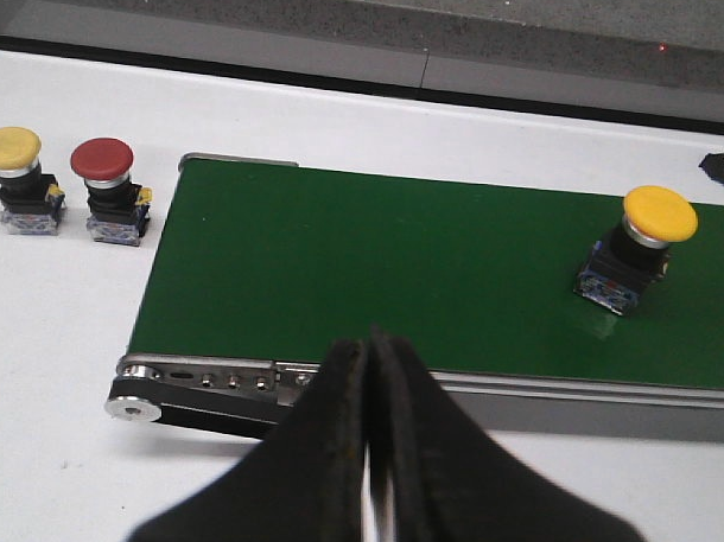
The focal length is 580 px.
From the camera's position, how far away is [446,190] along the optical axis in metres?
0.405

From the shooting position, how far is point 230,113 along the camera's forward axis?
1.739ft

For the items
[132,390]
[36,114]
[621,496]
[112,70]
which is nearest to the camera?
[132,390]

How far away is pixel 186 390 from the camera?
0.992 ft

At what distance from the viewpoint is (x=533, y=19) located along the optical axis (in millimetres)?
507

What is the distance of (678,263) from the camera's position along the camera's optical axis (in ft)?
1.277

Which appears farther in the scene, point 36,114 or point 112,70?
point 112,70

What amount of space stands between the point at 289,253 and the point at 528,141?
0.307m

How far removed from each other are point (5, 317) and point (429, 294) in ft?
0.898

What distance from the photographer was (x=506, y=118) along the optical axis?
1.886ft

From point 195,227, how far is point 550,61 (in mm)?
368

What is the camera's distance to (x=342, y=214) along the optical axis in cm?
38.2

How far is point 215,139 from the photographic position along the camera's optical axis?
0.508m

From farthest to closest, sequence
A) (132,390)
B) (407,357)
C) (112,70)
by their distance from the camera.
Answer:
(112,70)
(132,390)
(407,357)

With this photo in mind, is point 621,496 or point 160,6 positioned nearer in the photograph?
point 621,496

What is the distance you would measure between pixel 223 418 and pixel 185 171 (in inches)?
6.66

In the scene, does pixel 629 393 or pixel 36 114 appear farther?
pixel 36 114

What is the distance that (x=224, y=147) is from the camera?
50.3cm

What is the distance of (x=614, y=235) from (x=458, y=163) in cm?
21.2

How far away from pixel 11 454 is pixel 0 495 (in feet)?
0.072

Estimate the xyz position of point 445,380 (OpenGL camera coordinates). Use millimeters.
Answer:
(46, -60, -325)

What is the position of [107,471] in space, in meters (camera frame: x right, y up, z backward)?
(-0.142, -0.112, -0.335)

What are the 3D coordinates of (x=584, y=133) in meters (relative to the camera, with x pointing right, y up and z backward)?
(0.221, 0.137, -0.573)
